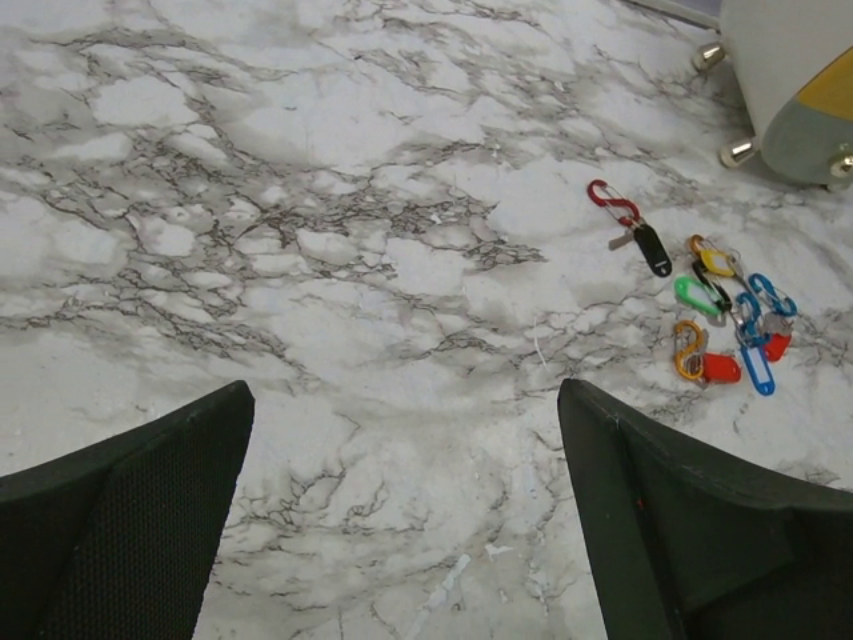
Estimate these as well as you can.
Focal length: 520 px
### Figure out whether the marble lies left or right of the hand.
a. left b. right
a

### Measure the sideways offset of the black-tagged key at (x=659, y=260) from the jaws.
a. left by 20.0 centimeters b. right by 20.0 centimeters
b

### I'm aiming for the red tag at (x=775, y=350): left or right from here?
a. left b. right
b

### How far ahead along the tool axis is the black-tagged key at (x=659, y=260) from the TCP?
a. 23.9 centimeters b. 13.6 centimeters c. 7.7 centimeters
a

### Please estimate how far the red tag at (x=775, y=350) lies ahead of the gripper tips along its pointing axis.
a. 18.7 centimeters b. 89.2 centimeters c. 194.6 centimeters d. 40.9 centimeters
a

